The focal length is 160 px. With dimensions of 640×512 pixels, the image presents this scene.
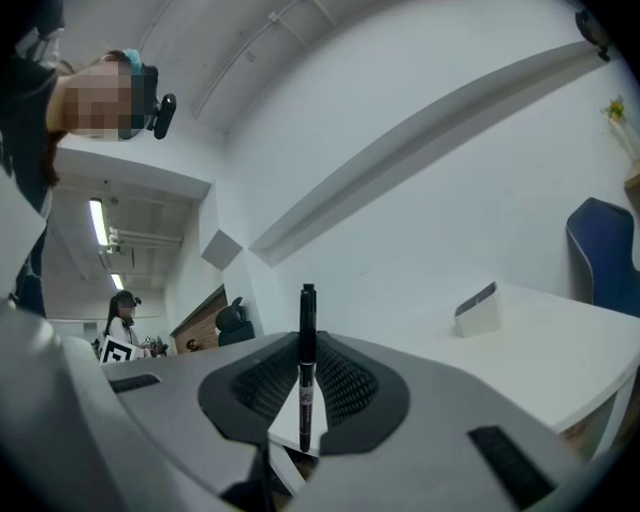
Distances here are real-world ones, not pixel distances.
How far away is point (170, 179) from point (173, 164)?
126 mm

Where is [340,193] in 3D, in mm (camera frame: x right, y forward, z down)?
(116, 847, -341)

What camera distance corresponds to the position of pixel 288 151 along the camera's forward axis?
2.876ft

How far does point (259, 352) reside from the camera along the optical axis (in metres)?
0.08

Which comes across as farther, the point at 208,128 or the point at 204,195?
the point at 208,128

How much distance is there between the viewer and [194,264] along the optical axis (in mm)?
1926

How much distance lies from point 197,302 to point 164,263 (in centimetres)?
283.6

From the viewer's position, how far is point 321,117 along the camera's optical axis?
2.447 ft

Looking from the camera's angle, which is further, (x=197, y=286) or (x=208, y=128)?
(x=197, y=286)

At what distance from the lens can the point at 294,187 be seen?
82.4 centimetres

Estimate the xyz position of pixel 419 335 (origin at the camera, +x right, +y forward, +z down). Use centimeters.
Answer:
(43.5, 60.6, 34.5)

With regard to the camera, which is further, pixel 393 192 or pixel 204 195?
pixel 204 195

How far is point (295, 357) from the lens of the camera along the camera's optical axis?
0.10 meters

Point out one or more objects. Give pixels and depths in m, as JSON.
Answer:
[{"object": "marker", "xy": [306, 348], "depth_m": 0.105}]

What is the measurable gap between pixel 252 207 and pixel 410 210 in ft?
3.15

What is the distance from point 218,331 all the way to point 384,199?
63.41 inches

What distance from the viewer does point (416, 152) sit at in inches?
24.71

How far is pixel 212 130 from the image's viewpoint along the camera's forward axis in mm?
1403
